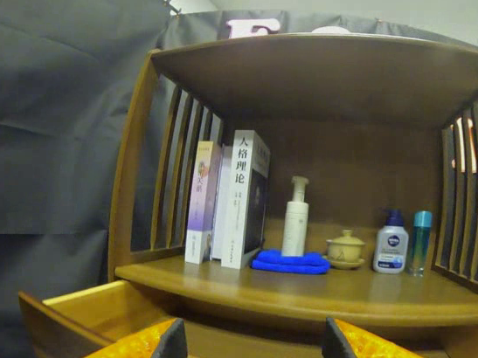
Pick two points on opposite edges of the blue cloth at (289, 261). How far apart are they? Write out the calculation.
Actual size ~ 13.2 cm
Edges: (254, 259), (329, 264)
Size in pixels = sqrt((329 - 254)**2 + (264 - 259)**2) = 75 px
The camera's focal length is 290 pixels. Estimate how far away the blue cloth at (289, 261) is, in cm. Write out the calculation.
Depth = focal length * actual size / size in pixels = 290 * 13.2 / 75 = 51.0 cm
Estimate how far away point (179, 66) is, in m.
0.411
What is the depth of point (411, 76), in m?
0.364
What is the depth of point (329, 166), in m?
0.637
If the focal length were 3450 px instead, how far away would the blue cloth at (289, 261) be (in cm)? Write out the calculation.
Depth = focal length * actual size / size in pixels = 3450 * 13.2 / 75 = 607.2 cm
